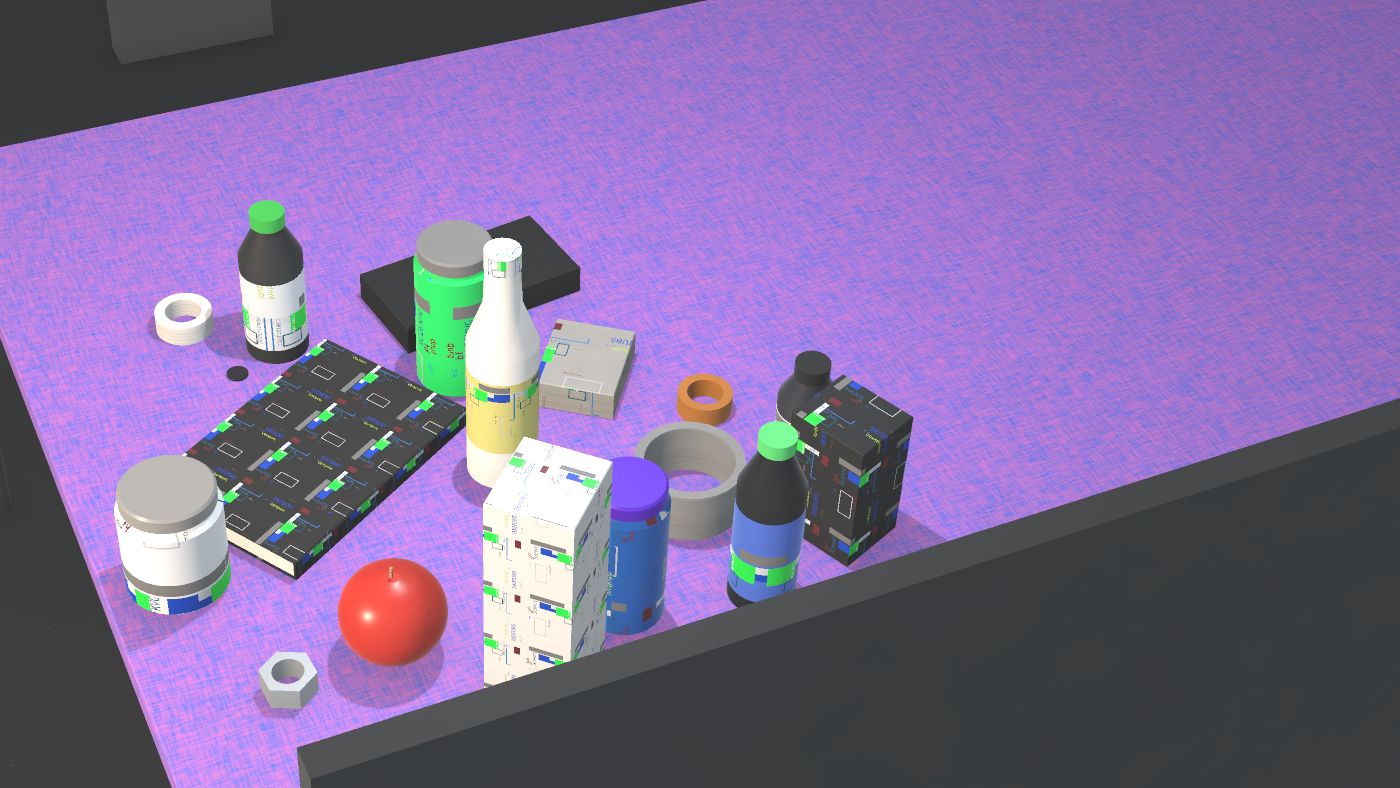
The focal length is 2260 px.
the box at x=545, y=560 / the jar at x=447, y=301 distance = 1.2 feet
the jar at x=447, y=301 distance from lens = 6.2 feet
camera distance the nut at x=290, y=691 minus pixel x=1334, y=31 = -2.7 feet
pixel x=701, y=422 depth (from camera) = 6.4 feet
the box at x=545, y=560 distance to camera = 5.2 feet
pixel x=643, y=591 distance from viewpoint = 5.7 feet
